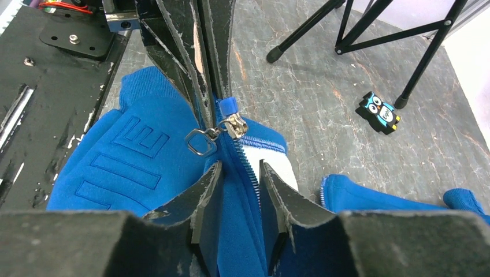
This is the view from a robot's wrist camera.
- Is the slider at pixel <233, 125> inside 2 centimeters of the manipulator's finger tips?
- nope
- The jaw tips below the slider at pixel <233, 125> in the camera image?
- yep
